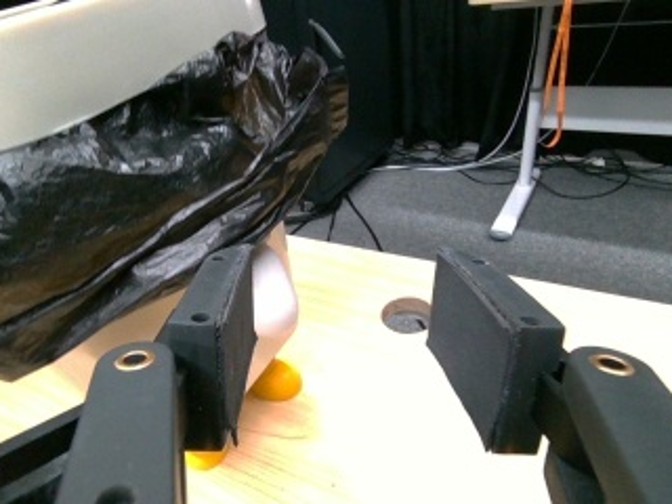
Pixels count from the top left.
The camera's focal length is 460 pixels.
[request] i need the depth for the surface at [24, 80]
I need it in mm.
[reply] The z-distance from the camera to the surface at [24, 80] is 135 mm.
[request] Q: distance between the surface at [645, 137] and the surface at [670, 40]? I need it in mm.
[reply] The vector from the surface at [645, 137] to the surface at [670, 40] has a length of 377 mm.
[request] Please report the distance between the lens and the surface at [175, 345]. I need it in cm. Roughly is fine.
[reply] The camera is separated from the surface at [175, 345] by 7 cm.
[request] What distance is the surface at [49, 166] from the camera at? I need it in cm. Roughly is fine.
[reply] The range from the camera to the surface at [49, 166] is 14 cm.
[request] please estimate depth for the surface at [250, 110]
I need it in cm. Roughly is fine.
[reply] Relative to the camera, the surface at [250, 110] sits at a depth of 20 cm.
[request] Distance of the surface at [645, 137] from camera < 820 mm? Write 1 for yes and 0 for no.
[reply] 0
